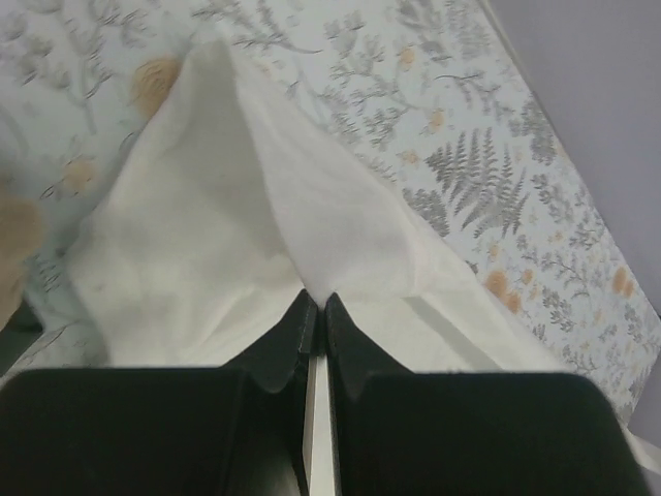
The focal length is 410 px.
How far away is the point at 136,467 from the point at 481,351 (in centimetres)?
39.3

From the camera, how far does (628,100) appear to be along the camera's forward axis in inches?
15.36

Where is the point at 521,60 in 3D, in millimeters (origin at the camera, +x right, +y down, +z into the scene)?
(196, -188, 395)

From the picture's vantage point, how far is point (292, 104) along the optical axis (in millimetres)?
271

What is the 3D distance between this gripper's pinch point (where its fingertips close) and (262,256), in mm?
123

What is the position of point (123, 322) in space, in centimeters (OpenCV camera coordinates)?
(-11.3, 4.0, 22.8)

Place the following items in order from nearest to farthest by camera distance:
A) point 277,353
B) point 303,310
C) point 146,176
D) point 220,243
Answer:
point 277,353
point 303,310
point 146,176
point 220,243

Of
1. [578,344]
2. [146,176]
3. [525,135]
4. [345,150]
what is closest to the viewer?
[146,176]

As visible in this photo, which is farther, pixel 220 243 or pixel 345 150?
pixel 345 150

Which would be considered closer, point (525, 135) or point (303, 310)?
point (303, 310)

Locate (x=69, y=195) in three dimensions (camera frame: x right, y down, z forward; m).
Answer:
(-0.136, -0.030, 0.216)

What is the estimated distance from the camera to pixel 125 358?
0.230 metres

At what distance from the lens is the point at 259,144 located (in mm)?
249

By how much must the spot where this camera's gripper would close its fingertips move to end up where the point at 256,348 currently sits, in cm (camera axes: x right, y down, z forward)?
(-1.3, 0.4, -5.9)

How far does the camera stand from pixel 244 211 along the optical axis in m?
0.257

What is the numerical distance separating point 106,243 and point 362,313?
192mm

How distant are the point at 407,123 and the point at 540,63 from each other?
0.625 feet

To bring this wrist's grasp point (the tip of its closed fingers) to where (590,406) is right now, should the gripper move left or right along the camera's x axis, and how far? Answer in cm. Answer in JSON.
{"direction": "right", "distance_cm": 2.3}

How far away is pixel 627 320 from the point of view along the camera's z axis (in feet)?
2.026

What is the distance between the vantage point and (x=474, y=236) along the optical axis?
1.294 ft

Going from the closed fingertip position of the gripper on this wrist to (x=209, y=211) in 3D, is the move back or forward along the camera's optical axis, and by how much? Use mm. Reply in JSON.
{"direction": "forward", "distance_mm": 100}

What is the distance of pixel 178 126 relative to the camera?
0.234 metres

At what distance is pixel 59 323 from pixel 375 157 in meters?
0.239

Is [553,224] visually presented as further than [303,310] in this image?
Yes

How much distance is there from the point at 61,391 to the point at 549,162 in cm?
50.4

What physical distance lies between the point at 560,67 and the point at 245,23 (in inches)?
12.75

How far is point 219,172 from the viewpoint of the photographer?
0.815ft
